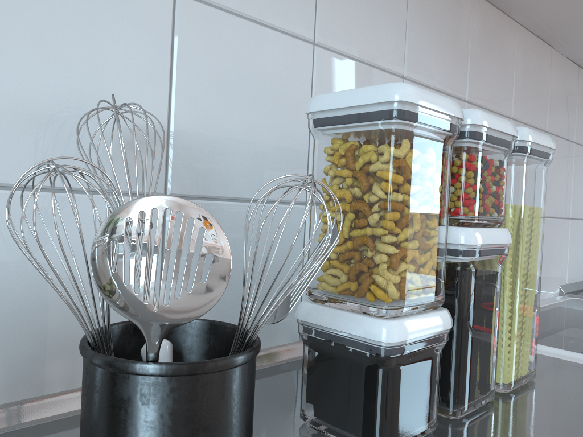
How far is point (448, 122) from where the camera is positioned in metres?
0.38

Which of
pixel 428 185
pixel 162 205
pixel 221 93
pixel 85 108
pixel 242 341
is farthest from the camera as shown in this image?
pixel 221 93

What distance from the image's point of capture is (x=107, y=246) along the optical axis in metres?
0.21

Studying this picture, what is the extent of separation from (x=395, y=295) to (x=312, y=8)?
37 centimetres

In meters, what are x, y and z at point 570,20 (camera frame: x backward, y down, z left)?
(-0.95, -0.36, -0.55)

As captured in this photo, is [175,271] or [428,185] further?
[428,185]

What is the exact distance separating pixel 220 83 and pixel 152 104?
8cm

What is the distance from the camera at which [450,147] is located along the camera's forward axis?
0.39 meters

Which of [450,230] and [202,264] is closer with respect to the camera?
[202,264]

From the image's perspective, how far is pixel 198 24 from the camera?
0.47 m

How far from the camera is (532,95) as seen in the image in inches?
40.7

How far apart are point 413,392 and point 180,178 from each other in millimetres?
269

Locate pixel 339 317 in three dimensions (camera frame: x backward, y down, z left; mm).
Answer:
(-368, 77, -46)

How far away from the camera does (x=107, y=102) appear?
38 cm

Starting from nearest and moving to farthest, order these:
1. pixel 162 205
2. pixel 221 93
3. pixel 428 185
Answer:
pixel 162 205 < pixel 428 185 < pixel 221 93

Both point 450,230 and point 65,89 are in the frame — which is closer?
point 65,89

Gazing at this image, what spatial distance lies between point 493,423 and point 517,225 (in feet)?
0.60

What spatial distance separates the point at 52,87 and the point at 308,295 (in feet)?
0.84

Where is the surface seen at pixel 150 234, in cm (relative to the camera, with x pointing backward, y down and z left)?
(-34, 1, 8)

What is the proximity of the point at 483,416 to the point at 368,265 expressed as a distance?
19 centimetres

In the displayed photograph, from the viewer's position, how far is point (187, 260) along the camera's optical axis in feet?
0.68

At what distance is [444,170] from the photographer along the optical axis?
386mm

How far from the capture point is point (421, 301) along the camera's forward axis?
14.6 inches
